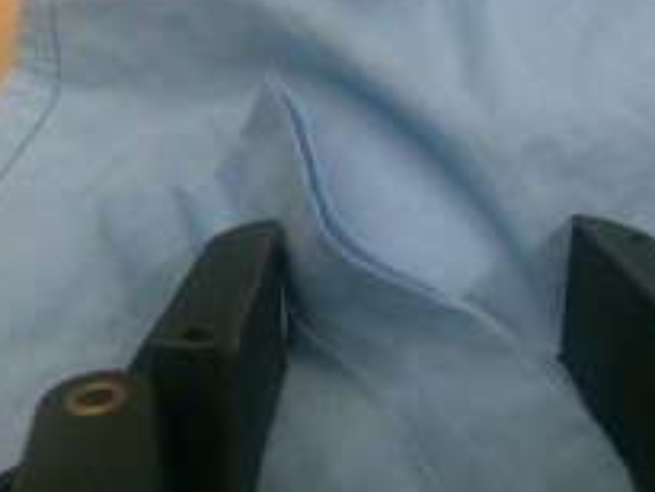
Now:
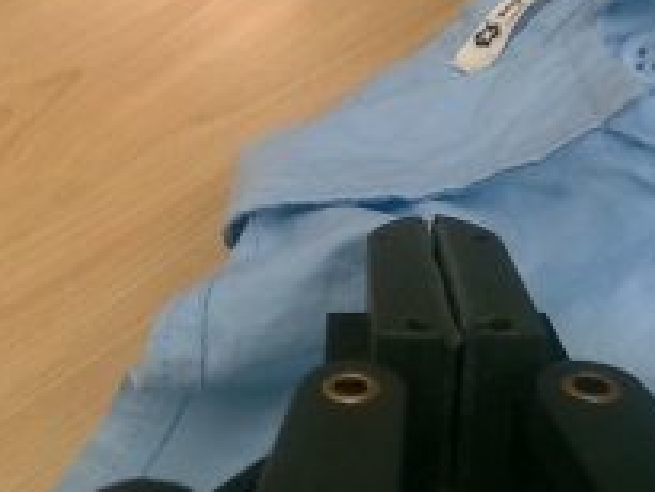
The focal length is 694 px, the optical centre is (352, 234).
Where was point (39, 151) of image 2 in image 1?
out of view
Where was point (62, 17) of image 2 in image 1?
out of view
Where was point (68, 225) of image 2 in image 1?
out of view
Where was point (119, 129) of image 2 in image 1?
out of view
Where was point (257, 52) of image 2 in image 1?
out of view
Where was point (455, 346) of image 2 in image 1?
on the gripper
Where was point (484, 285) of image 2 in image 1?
on the gripper
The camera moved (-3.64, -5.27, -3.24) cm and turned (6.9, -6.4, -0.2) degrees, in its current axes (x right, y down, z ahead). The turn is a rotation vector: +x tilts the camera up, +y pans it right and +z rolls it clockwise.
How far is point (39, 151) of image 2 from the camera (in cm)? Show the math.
Match in image 1: out of view, so can't triangulate
Estimated depth ≈ 22.2 cm
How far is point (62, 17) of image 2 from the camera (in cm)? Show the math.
Match in image 1: out of view, so can't triangulate
Estimated depth ≈ 25.6 cm
